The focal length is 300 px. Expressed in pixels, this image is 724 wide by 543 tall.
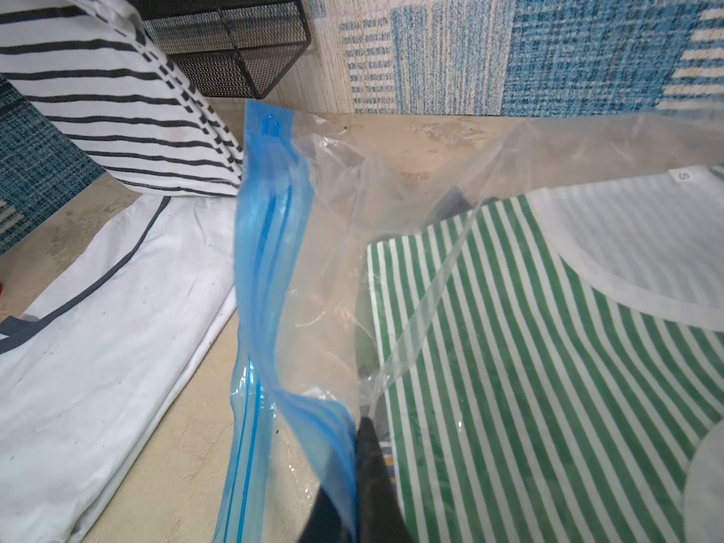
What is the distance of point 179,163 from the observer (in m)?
0.30

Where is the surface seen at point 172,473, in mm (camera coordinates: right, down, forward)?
(-130, 129, 206)

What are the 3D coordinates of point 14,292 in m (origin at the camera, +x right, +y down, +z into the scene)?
(-0.426, 0.025, 0.361)

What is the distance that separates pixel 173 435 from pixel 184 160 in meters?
0.23

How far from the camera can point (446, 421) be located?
0.553ft

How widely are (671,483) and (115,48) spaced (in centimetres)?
39.8

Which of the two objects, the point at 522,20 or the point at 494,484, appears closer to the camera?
the point at 494,484

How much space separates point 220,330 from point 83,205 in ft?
1.26

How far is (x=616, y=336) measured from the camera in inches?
6.89

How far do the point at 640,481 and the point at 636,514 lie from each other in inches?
0.51

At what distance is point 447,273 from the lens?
0.22m

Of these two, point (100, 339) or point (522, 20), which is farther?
point (522, 20)

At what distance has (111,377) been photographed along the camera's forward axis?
244mm

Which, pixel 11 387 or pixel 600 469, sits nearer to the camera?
pixel 600 469

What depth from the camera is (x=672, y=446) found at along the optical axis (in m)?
0.15

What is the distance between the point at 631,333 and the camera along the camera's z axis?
17.8 cm

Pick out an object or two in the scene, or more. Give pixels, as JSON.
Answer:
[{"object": "large clear crinkly vacuum bag", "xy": [396, 181]}]

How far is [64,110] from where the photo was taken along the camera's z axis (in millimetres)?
270
